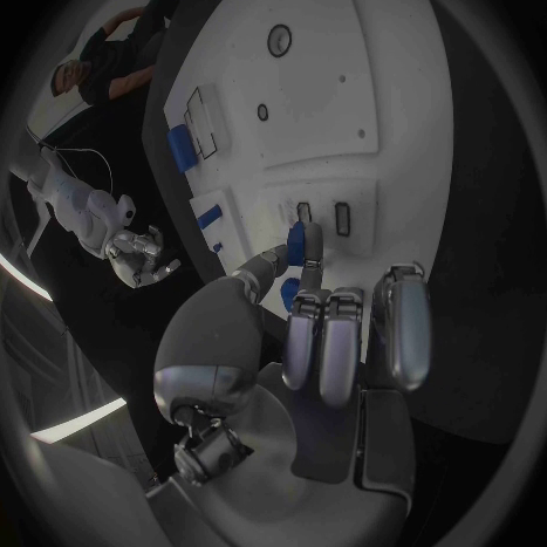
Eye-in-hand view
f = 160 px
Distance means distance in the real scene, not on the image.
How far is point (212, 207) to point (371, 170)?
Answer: 20.8 cm.
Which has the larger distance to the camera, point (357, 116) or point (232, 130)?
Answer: Point (232, 130).
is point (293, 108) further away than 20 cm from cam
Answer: No.
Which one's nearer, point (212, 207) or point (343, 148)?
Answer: Point (343, 148).
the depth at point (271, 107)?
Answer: 10.2 cm.
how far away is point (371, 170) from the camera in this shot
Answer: 8.9 cm.
